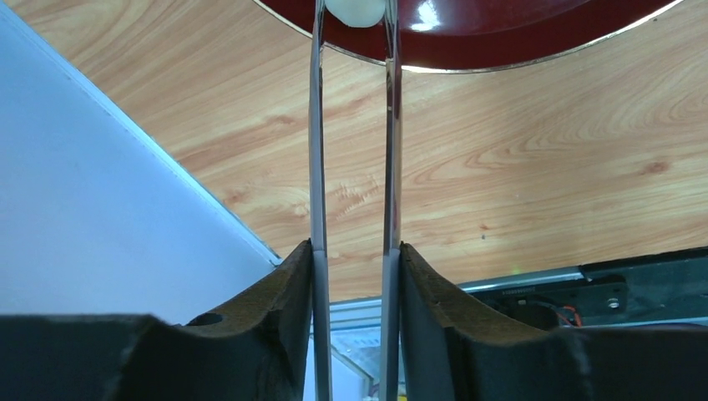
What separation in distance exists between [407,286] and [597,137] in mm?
212

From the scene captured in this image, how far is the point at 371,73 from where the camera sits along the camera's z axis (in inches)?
9.05

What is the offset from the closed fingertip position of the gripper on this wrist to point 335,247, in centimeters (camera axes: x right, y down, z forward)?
(-2.5, 2.8, 22.7)

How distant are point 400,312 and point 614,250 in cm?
30.2

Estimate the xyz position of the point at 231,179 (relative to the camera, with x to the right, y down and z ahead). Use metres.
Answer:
(-0.113, -0.022, 0.316)

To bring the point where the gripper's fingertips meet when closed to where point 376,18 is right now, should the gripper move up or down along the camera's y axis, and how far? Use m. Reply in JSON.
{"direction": "up", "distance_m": 0.115}

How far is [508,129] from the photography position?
0.249 metres

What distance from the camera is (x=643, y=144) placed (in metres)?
0.246

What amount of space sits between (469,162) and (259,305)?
226 mm

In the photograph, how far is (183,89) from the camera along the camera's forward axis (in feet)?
0.830

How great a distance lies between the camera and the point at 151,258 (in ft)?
1.131

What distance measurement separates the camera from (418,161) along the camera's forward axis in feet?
0.916

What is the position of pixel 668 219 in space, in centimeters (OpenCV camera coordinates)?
(25.4, 1.2, 29.5)

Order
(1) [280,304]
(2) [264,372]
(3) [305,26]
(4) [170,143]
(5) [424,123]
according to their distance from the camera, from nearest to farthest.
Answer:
1. (2) [264,372]
2. (1) [280,304]
3. (3) [305,26]
4. (5) [424,123]
5. (4) [170,143]

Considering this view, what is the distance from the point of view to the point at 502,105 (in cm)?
23.7

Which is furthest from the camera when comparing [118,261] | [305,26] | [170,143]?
[118,261]

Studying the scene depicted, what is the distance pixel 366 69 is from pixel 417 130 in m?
0.057

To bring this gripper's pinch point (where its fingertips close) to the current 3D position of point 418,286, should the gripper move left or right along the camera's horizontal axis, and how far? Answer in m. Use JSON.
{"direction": "right", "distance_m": 0.017}

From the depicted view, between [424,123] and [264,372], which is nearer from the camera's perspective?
[264,372]

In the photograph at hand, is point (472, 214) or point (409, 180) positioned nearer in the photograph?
point (409, 180)

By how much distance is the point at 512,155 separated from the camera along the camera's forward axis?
26.5 centimetres

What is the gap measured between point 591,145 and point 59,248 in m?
0.404

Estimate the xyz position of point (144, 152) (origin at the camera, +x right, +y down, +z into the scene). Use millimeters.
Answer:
(-215, -51, 356)

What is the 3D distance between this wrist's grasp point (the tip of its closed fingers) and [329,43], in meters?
0.110

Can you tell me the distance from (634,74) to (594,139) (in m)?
0.047

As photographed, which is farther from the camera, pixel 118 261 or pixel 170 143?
pixel 118 261

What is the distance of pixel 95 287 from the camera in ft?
0.970
